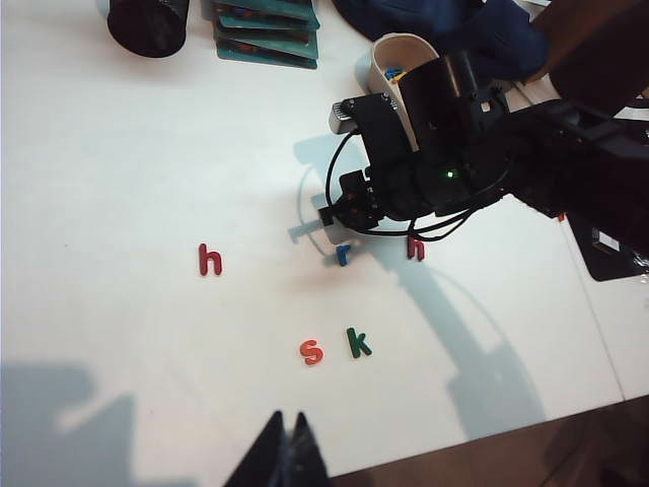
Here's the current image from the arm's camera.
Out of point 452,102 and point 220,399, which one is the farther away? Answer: point 220,399
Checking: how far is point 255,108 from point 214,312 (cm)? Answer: roughly 25.3 cm
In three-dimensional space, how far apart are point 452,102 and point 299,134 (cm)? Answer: roughly 25.3 cm
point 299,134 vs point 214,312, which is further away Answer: point 299,134
